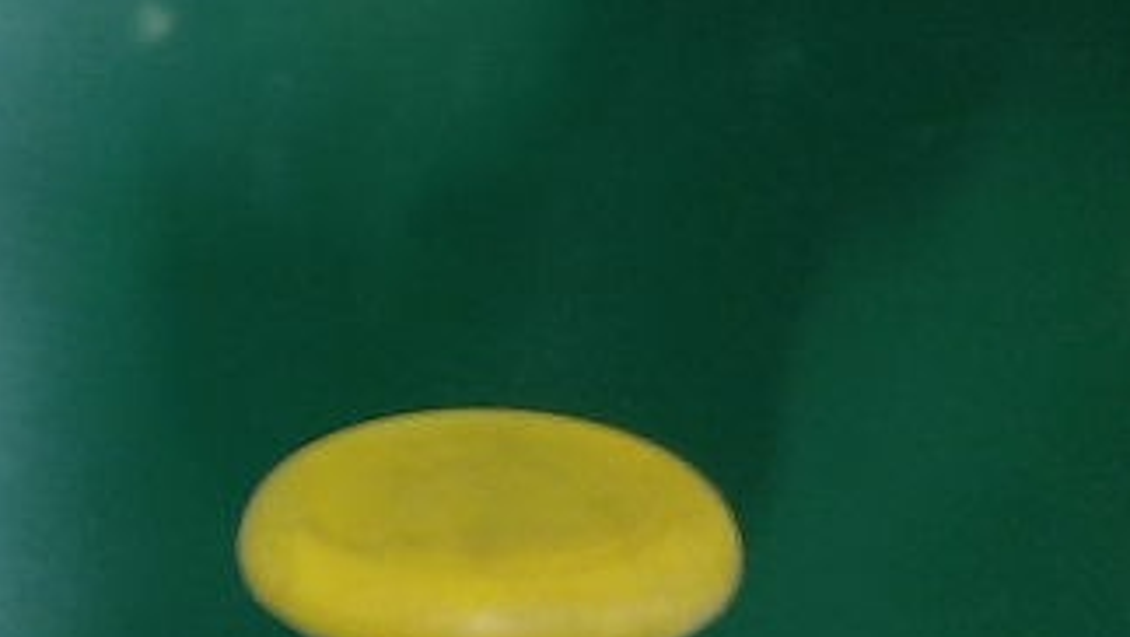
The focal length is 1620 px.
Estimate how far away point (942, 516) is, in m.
0.20
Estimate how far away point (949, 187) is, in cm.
19.1
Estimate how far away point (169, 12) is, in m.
0.18
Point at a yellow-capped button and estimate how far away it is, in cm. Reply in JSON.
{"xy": [442, 540], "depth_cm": 14.2}
